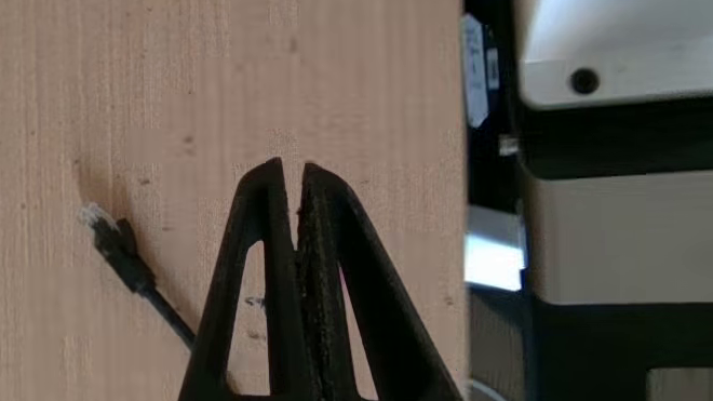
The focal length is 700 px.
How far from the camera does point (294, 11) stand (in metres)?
0.270

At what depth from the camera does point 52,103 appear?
275 mm

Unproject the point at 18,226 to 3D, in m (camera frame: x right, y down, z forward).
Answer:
(-0.141, 0.011, 0.276)

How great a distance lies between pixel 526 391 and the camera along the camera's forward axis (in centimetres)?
28.9

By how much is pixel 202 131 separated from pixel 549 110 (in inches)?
5.30

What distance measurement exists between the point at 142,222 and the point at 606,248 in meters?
0.179

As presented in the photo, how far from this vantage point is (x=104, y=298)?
10.78 inches

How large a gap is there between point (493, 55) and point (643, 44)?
5.3 cm

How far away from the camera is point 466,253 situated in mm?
267

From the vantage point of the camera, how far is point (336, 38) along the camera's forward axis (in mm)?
269

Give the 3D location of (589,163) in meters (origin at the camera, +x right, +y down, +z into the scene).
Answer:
(0.087, -0.014, 0.290)

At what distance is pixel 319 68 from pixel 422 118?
4.3cm

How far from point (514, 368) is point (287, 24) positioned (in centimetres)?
15.8

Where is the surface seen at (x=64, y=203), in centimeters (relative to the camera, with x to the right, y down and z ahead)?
(-12.0, 0.1, 27.5)

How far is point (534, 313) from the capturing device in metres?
0.289

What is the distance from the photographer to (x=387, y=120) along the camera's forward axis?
268mm

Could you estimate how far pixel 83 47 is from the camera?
0.274m
